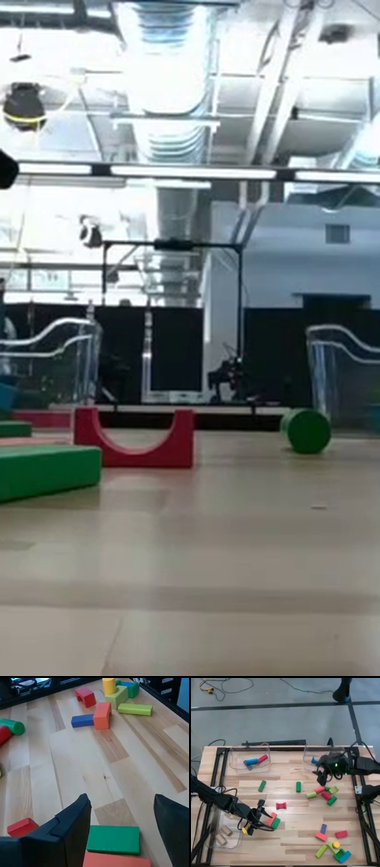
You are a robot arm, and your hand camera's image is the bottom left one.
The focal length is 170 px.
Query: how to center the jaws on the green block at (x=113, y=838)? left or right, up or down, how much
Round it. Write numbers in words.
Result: left: zero centimetres; down: eight centimetres
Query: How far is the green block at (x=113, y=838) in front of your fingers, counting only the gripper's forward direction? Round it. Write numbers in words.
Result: six centimetres
